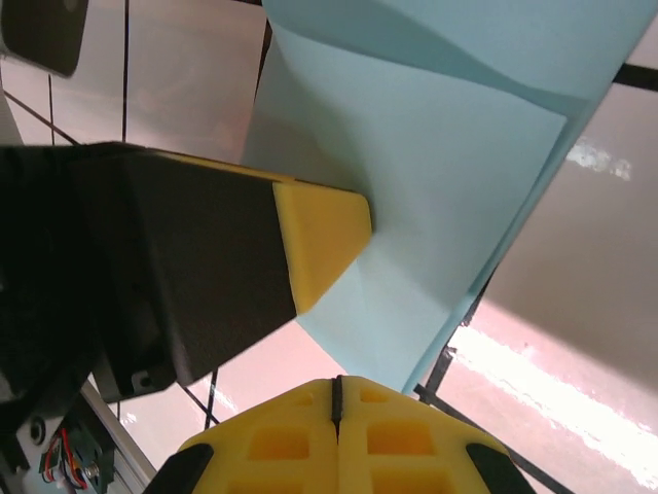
Prompt: When you look at this photo, can you tell me which of the two, the spot at 118,25 or the spot at 512,179, is positioned farther away from the camera that took it?
Response: the spot at 118,25

Prompt: When you look at this photo, can you tell me which of the two, the spot at 597,427 or the spot at 439,329, is positioned farther away from the camera that took it?
Response: the spot at 439,329

Prompt: Where along the depth axis is the spot at 96,183, counting from the camera?
Response: 3.6 in

Prompt: is the spot at 573,384 further away than 8 in from cam
Response: no

Prompt: what depth is the spot at 46,187 at
Response: 3.4 in

Prompt: Measure how far the spot at 439,329 and the spot at 96,183 are from each other.
Response: 3.9 in

